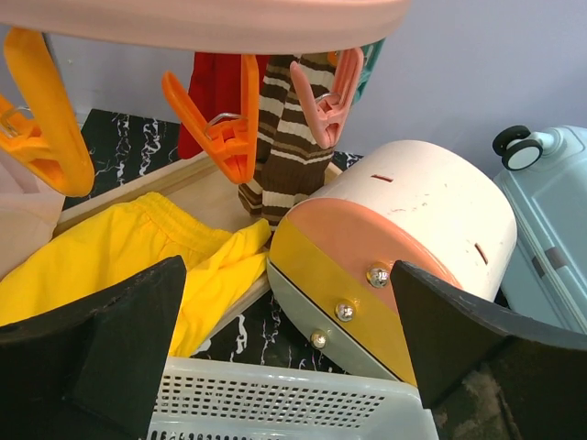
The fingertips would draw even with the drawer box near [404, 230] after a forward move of 106 millimeters.
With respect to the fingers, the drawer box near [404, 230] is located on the right.
